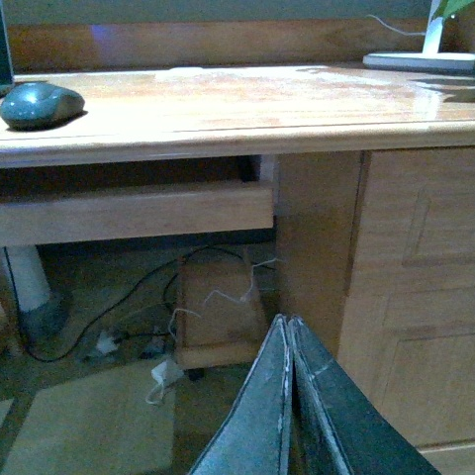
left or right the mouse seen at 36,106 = left
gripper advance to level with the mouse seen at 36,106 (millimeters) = 301
